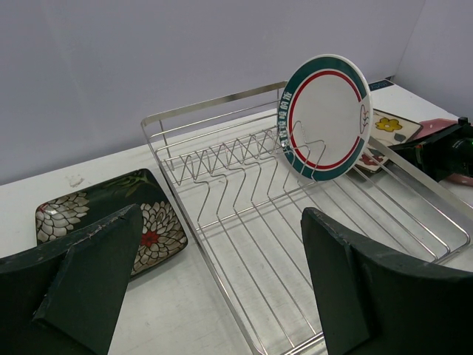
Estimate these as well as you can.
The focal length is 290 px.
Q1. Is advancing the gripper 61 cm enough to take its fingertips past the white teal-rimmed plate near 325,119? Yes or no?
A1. Yes

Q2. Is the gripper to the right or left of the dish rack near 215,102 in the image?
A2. Right

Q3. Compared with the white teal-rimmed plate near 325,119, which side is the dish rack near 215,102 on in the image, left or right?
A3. Left

